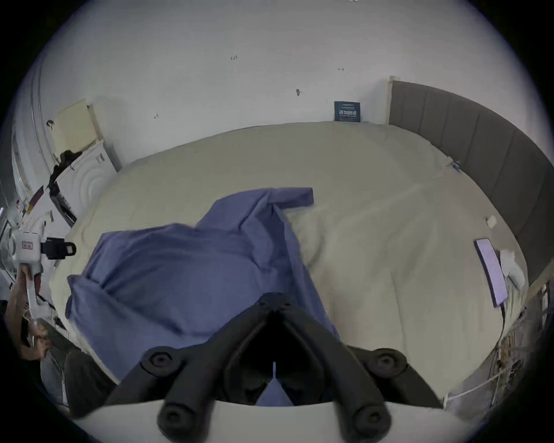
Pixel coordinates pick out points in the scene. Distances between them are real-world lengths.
Prompt: Between the point at (371, 258) and the point at (148, 165), what's the distance?
Response: roughly 44.2 in

Prompt: What's the camera's distance to the point at (206, 324)?
Response: It's about 6.6 in away.

Prompt: Estimate the real-world distance between the point at (206, 324) and the point at (292, 333).
Response: I get 6.2 in.

